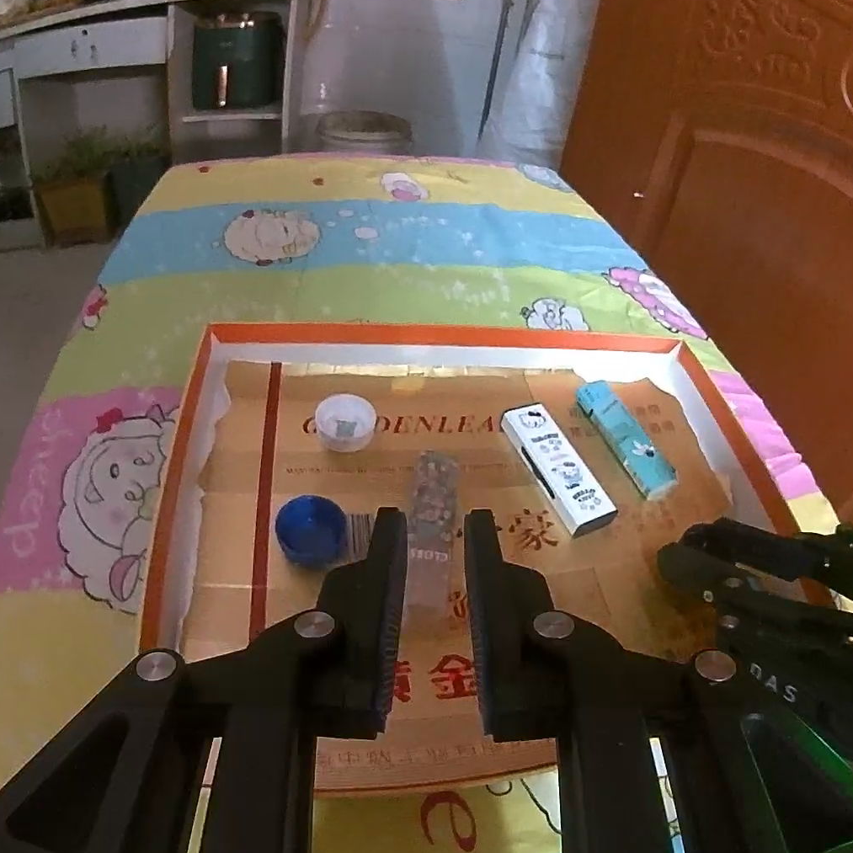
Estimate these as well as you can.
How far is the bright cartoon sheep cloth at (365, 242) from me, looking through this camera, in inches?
~16.5 in.
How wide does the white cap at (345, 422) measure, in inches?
~1.3 in.
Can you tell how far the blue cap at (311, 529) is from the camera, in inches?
~8.2 in.
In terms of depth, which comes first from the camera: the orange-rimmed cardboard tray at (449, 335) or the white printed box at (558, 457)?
The white printed box.
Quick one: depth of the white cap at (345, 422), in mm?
~256 mm.
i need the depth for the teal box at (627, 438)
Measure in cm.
~27.7 cm.
